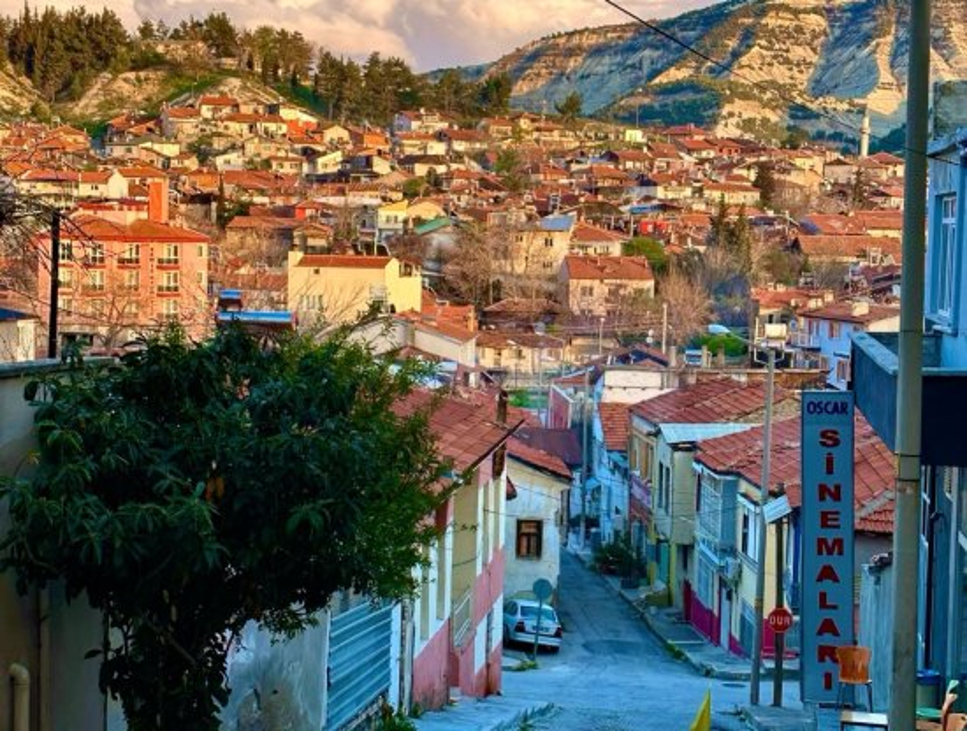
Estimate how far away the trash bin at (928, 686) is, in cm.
1357.8
